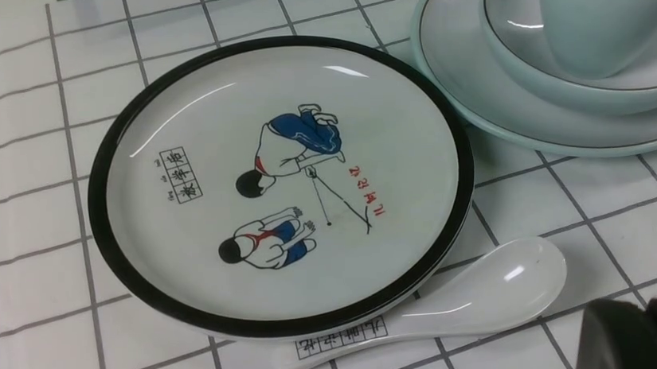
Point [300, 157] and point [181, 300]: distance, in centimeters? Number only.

10.3

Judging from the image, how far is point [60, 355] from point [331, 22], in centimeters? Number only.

25.4

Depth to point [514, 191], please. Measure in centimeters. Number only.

37.2

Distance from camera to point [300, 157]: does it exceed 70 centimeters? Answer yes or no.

No

